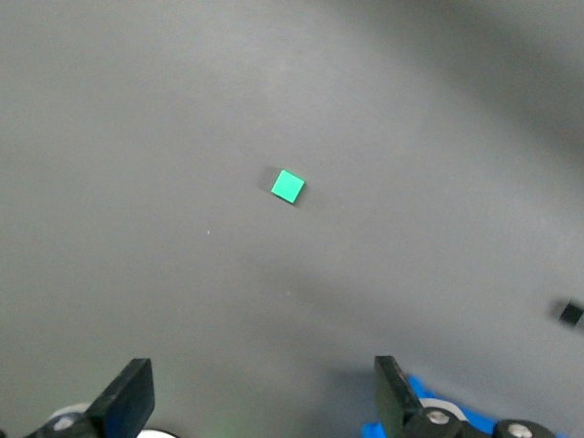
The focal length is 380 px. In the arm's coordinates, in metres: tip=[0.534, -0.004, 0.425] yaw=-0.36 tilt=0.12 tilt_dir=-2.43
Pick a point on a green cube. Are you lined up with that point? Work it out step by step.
Green cube: at (288, 187)
Where the gripper would land: (298, 225)
Offset right in the picture ≈ -0.012 m
Offset up in the picture ≈ 0.061 m
Picture right, in the arm's axes = (cos(yaw), sin(yaw)) = (cos(-0.36), sin(-0.36)) = (0.936, -0.352)
Picture up, in the arm's axes = (-sin(yaw), cos(yaw)) = (0.352, 0.936)
Move = offset right × picture right + offset up × picture up = -0.012 × (0.936, -0.352) + 0.061 × (0.352, 0.936) = (0.010, 0.061) m
Goal = tip + move = (0.534, -0.004) + (0.010, 0.061) = (0.544, 0.057) m
Distance to move = √(0.010² + 0.061²) = 0.062 m
Lined up (within 0.02 m)? 0.062 ≥ 0.02, so no
